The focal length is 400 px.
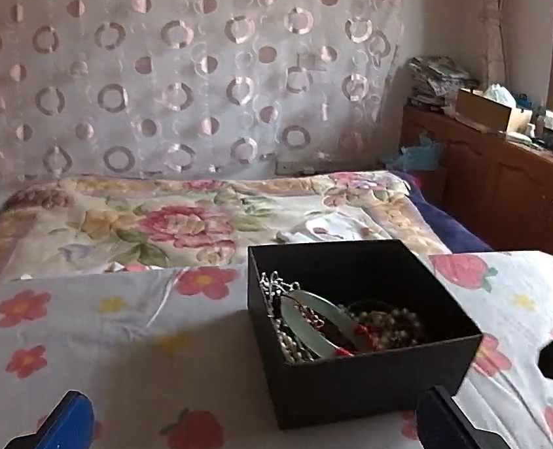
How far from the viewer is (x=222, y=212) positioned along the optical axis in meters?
1.183

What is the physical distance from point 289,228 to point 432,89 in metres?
1.453

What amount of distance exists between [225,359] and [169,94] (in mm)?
1850

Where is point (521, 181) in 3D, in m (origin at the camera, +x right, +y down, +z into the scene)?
(1.014, -0.210, 1.445)

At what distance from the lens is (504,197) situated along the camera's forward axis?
1553 mm

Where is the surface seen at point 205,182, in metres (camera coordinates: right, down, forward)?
(-0.241, -0.147, 1.369)

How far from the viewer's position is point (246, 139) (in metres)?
2.089

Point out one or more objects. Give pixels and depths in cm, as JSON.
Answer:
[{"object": "cluttered wooden counter", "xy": [552, 162], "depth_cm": 128.4}]

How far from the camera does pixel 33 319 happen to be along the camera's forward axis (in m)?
0.286

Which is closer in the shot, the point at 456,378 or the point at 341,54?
the point at 456,378

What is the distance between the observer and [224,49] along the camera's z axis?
1865 mm

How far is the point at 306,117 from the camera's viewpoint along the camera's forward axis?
2.106 m

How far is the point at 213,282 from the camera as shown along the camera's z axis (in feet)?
1.158

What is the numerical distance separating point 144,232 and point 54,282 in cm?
66.3

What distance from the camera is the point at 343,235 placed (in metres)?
1.070

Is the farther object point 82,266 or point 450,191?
point 450,191

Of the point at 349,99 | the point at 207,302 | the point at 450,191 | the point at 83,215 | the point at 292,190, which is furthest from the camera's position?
the point at 349,99

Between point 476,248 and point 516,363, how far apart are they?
0.887m
